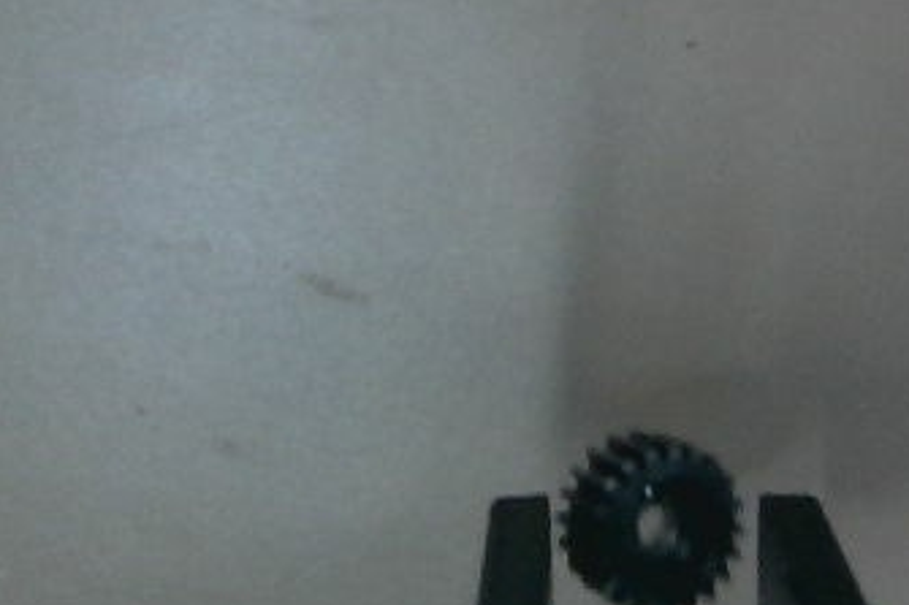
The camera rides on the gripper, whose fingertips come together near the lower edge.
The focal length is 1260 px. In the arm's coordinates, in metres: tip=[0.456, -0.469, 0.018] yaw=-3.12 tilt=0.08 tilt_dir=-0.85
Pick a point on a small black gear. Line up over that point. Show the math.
Small black gear: at (649, 516)
Going straight down, the gripper lands at: (653, 541)
Error right in the picture ≈ -0.001 m
Error up in the picture ≈ 0.003 m
Picture right, in the arm's axes = (cos(yaw), sin(yaw)) = (cos(-3.12), sin(-3.12)) = (-1.000, -0.022)
Picture up, in the arm's axes = (-sin(yaw), cos(yaw)) = (0.022, -1.000)
Move = error right × picture right + error up × picture up = -0.001 × (-1.000, -0.022) + 0.003 × (0.022, -1.000) = (0.001, -0.003) m
Goal = tip + move = (0.456, -0.469) + (0.001, -0.003) = (0.457, -0.472) m
Length of the move = √(0.001² + (-0.003)²) = 0.003 m
Lined up before the move (within 0.02 m)? 0.003 < 0.02, so yes
